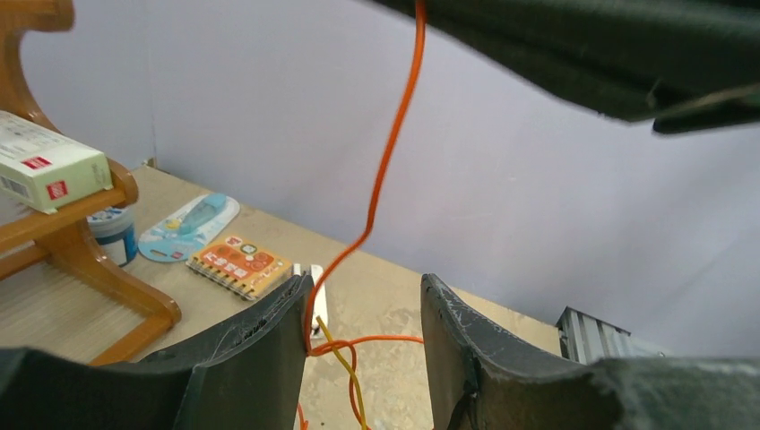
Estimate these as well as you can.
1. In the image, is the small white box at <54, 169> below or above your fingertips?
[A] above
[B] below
A
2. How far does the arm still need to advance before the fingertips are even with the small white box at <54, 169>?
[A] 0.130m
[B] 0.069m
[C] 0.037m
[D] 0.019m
A
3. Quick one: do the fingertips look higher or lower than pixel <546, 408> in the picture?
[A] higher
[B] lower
A
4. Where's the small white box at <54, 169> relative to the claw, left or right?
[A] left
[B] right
A
